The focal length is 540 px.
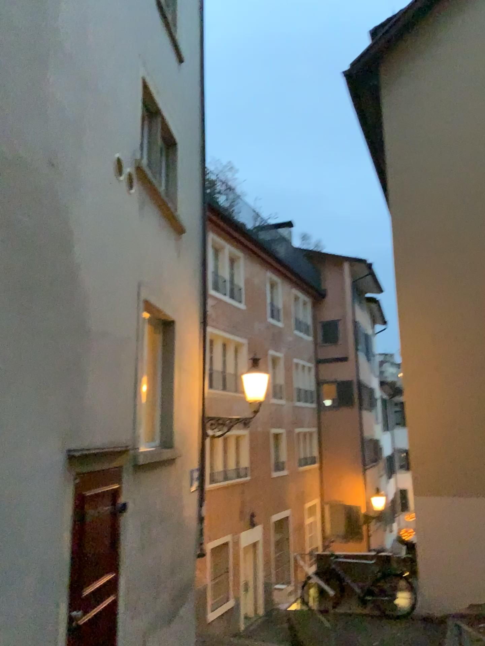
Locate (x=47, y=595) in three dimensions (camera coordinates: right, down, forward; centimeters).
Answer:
(-130, 188, 361)

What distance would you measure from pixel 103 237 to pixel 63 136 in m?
0.97

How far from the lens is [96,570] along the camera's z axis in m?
4.07

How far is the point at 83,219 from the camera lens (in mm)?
4332

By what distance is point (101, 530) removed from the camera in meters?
4.20

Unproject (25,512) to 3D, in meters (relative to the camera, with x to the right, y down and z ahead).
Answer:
(-1.34, 1.21, 3.32)

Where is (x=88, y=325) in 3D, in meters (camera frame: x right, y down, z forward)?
(-1.25, 0.08, 4.40)

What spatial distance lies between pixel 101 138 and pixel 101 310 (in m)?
1.54

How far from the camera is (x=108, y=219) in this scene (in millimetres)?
4848

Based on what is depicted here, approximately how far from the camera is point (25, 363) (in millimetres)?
3414

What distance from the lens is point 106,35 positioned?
4.80 meters

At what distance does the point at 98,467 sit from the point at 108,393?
66 cm

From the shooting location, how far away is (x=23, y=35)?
3.35 meters

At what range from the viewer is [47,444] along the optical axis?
3666 mm

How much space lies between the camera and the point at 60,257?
394cm
